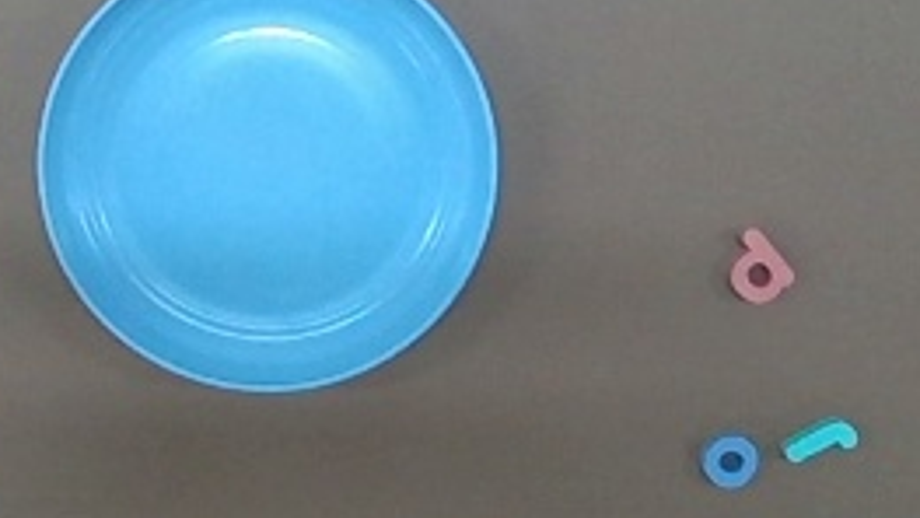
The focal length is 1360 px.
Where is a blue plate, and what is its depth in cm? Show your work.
Pixel: (271, 152)
Endpoints: (40, 166), (494, 166)
Apparent size = 494 − 40 = 454 px
True size ≈ 19.7 cm
Distance = focal length × true size / apparent size = 1360 × 19.7 / 454 = 59.0 cm
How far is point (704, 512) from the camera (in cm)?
63.1
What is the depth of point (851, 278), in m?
0.616
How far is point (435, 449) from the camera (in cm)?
62.8
